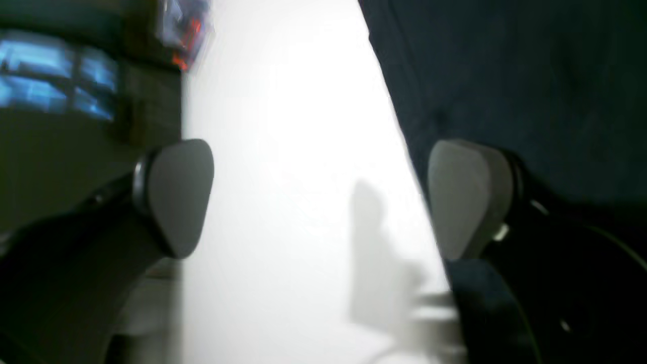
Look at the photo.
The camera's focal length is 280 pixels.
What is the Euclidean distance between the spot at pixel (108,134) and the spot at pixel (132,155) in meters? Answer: 0.19
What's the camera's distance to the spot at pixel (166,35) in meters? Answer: 0.54
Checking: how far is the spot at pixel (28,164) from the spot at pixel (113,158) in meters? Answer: 0.36
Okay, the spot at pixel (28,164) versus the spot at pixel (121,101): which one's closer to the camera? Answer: spot at pixel (28,164)
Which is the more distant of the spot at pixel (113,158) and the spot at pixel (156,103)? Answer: spot at pixel (156,103)
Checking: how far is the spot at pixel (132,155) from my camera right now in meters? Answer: 1.65
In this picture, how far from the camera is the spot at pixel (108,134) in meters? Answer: 1.64
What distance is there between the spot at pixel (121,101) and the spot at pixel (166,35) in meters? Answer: 1.63
